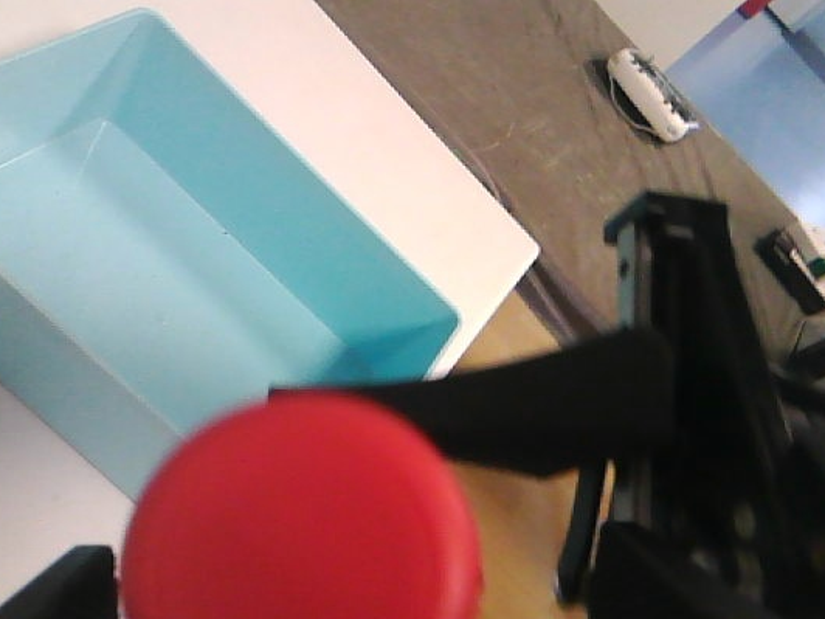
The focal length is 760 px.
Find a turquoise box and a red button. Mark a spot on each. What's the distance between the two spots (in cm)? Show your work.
Turquoise box: pixel (100, 222), depth ≈ 55.0 cm
Red button: pixel (303, 557), depth ≈ 8.3 cm
Difference across the image ≈ 21.8 cm
Depth difference = 55.0 − 8.3 = 46.7 cm
Straight-line distance = √(difference across the image² + depth difference²) = √(21.8² + 46.7²) = 51.5 cm
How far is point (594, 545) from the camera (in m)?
0.154
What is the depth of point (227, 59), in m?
0.720
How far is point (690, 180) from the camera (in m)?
1.396
